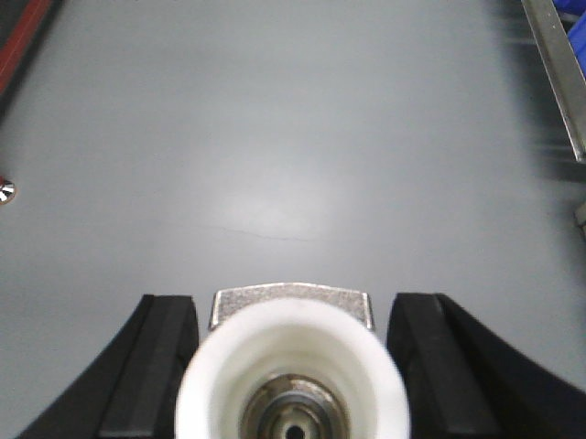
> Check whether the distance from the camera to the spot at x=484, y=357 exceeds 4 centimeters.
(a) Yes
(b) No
a
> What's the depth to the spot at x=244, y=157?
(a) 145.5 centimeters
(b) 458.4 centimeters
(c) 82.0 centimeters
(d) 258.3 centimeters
a
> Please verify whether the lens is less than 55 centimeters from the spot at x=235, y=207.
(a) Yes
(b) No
b
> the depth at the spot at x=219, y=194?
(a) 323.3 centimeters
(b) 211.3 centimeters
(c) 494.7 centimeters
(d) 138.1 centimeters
d
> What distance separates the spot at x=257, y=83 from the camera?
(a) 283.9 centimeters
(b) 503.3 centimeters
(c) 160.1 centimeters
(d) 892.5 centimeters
c
